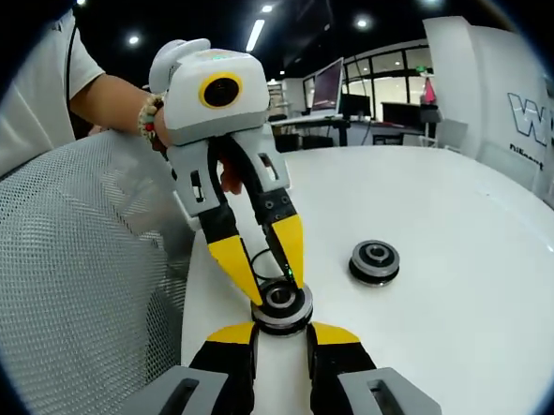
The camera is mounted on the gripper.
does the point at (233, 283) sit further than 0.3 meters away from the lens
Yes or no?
No

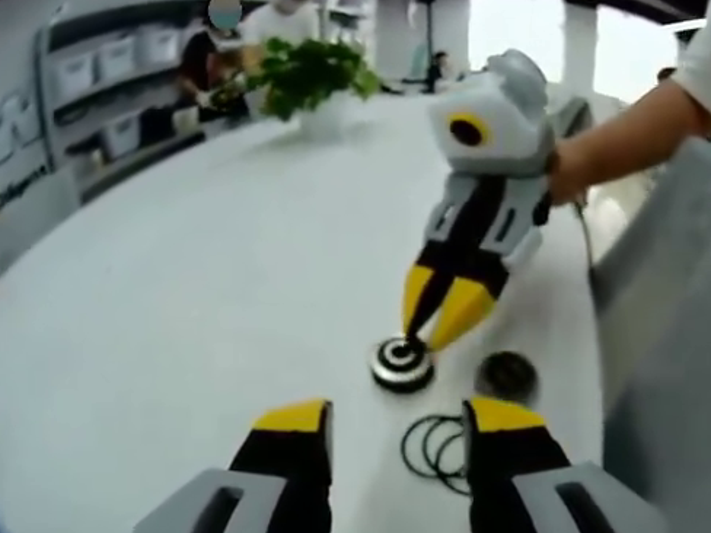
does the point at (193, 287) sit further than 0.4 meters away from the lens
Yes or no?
No

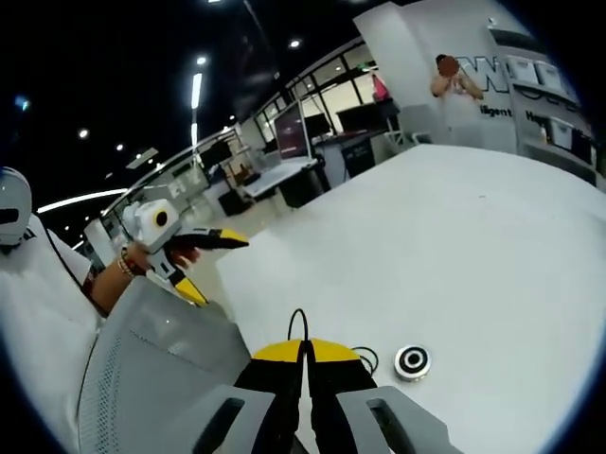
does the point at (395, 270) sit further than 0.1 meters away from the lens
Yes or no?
Yes

